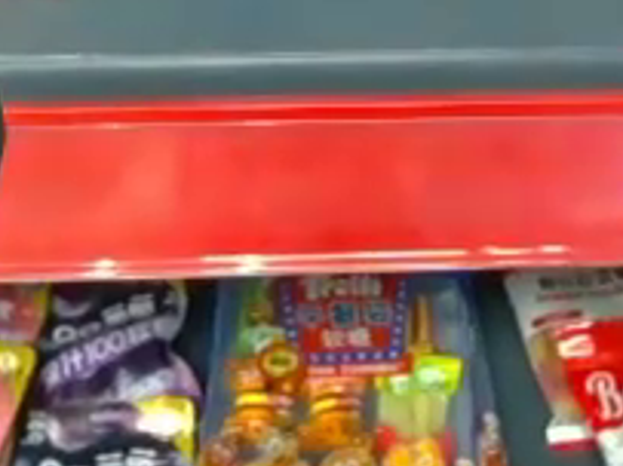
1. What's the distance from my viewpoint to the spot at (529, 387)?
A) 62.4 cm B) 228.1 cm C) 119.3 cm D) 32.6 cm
A) 62.4 cm
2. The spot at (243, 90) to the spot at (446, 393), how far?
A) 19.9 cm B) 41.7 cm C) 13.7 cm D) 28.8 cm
B) 41.7 cm
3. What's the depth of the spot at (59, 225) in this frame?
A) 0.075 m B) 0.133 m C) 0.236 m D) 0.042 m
C) 0.236 m
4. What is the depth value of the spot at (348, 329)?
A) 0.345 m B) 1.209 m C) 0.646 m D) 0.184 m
C) 0.646 m
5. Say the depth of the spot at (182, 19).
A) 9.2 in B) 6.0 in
A) 9.2 in
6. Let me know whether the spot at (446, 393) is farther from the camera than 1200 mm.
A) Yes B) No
B) No
